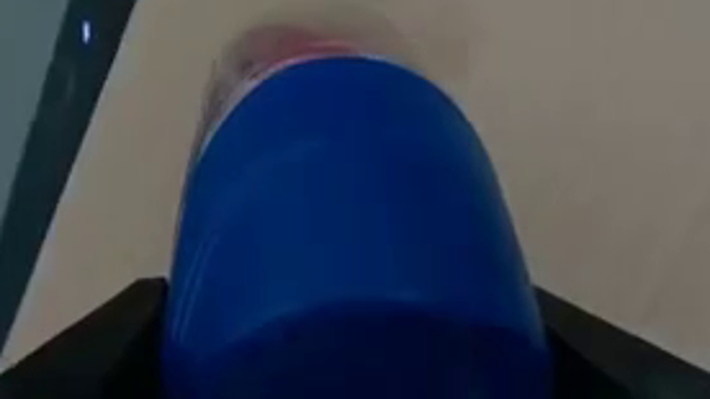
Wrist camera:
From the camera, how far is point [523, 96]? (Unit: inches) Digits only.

7.4

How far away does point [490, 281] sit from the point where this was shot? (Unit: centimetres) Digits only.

8.3

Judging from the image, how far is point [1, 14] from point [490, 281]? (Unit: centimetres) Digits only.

120.2

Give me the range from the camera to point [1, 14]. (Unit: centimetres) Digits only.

113.3

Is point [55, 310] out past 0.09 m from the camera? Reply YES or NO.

YES

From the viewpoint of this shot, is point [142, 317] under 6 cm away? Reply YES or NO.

NO

